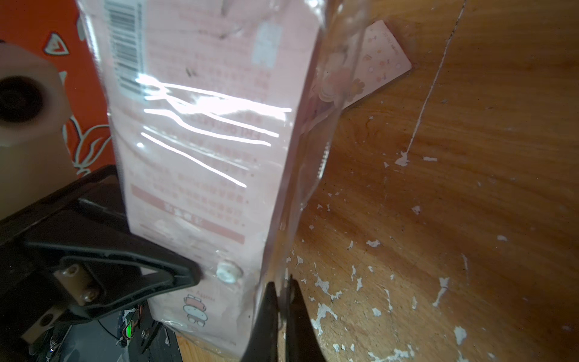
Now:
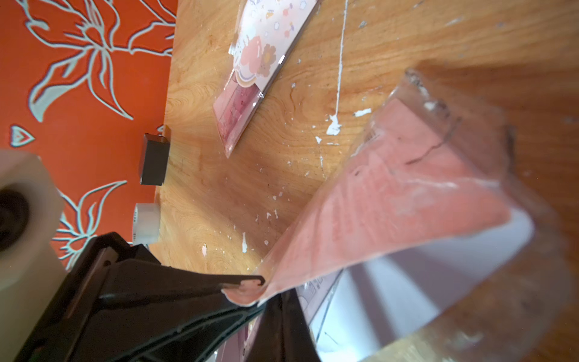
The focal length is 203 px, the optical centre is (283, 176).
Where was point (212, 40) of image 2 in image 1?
hidden
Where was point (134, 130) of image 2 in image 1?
hidden
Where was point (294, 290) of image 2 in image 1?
moved
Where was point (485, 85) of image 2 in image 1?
[520, 173]
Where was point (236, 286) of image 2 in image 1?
moved
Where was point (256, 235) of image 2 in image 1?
[301, 219]
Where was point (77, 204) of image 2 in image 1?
[83, 133]
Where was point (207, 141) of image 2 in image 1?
hidden
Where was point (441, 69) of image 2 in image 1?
[494, 153]
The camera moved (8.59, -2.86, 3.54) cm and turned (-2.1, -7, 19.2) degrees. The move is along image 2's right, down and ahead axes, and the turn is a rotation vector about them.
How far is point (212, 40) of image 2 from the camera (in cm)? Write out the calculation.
Same point in image 1: hidden, so can't triangulate
Depth by eye ≈ 31.7 cm
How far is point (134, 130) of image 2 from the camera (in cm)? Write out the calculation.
Same point in image 1: hidden, so can't triangulate
Depth by eye ≈ 54.8 cm
